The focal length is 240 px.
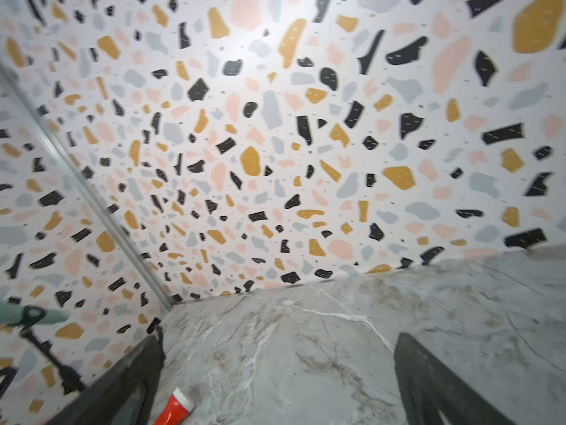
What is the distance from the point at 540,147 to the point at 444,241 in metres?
0.204

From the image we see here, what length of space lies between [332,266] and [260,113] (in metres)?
0.391

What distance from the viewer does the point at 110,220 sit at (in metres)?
0.799

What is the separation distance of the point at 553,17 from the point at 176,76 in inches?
25.20

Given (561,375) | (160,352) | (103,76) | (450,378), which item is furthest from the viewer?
(103,76)

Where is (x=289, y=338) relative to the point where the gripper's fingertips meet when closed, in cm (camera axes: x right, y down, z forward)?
(1.5, 19.7, 40.8)

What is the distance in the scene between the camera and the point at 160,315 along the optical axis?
2.910 feet

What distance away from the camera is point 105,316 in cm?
74.6

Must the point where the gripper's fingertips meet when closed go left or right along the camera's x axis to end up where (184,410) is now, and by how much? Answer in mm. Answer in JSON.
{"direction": "left", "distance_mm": 181}

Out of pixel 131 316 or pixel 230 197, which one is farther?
pixel 131 316

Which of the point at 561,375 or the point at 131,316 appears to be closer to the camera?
the point at 561,375

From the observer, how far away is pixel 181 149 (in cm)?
61.0

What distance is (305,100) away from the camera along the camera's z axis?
471mm

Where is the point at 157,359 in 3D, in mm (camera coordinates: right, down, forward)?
(-49, 53, 91)

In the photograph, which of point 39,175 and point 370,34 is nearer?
point 370,34

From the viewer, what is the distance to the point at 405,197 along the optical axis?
488mm

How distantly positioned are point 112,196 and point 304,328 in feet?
2.332

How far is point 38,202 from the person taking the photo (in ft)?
2.204

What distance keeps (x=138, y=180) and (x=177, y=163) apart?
16.8 cm

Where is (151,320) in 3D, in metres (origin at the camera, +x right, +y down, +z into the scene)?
(-0.478, 0.365, 0.854)

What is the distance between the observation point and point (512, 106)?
0.376m

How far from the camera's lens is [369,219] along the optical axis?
1.751 feet

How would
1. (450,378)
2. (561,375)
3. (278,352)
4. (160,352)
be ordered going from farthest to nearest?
(278,352) → (561,375) → (160,352) → (450,378)

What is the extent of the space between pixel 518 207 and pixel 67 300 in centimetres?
110.0

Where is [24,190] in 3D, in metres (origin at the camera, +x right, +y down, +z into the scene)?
(-0.729, -0.058, 0.653)

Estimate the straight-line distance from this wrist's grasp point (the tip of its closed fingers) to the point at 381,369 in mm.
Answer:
362

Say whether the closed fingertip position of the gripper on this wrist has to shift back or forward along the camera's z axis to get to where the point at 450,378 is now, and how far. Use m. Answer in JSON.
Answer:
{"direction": "back", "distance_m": 0.024}
